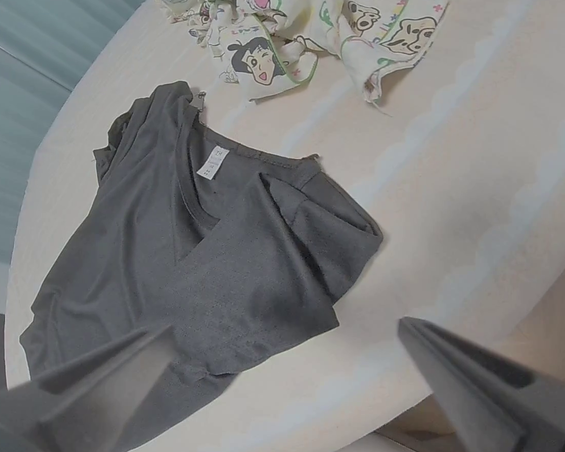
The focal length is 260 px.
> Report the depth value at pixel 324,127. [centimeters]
18.7 centimeters
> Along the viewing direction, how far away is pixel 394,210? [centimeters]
14.7 centimeters
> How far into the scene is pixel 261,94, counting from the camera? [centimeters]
21.2 centimeters
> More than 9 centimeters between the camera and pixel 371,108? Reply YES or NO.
YES
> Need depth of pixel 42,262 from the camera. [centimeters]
45.1 centimeters
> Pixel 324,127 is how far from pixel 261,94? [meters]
0.069 meters
